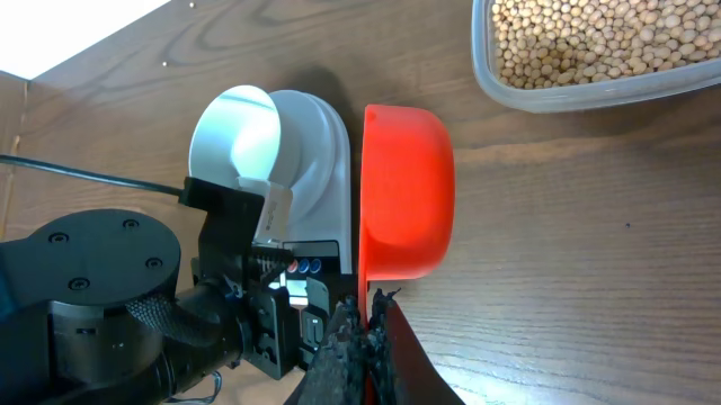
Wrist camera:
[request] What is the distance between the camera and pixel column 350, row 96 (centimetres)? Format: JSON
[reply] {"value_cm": 38}
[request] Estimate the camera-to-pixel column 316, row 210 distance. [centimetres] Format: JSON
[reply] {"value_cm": 36}
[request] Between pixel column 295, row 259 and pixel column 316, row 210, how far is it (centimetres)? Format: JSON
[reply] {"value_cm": 5}
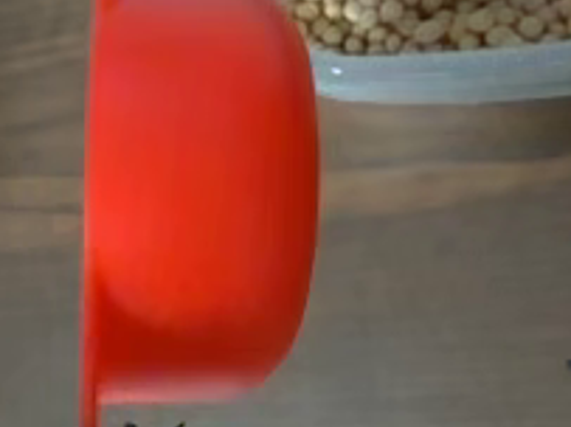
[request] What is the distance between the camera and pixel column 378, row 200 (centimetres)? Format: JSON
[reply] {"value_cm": 33}
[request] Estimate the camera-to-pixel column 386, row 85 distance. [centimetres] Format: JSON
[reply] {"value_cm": 26}
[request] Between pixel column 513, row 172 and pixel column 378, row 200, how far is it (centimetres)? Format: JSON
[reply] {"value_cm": 4}
